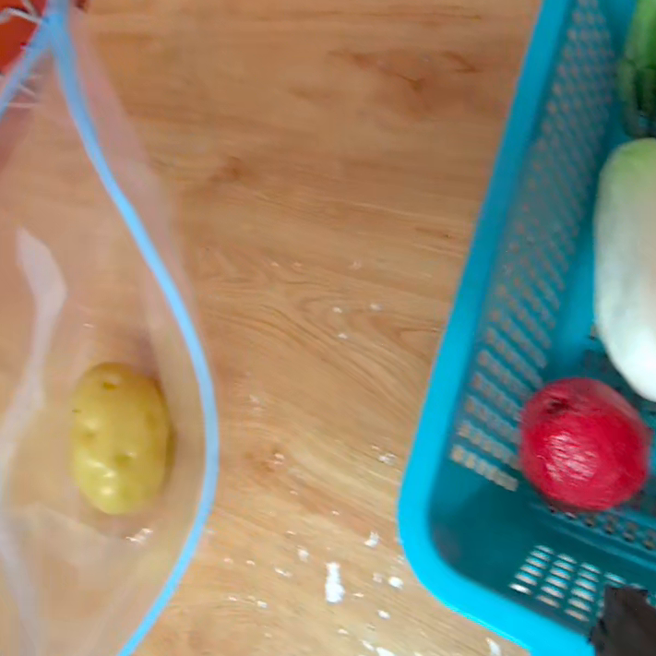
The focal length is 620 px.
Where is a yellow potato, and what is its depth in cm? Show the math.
Pixel: (119, 436)
Endpoints: (69, 439), (175, 439)
Size in pixels = 175 - 69 = 106 px
Physical size ≈ 7.2 cm
Depth = focal length * physical size / size in pixels = 620 * 7.2 / 106 = 42.1 cm
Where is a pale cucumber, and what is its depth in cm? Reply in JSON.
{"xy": [654, 270], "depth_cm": 30.6}
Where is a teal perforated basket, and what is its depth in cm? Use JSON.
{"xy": [423, 501], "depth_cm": 26.1}
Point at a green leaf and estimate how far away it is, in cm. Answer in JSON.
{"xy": [654, 30], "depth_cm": 33.1}
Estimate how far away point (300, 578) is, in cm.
37.6
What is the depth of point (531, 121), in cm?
30.2
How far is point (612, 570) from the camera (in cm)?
30.0
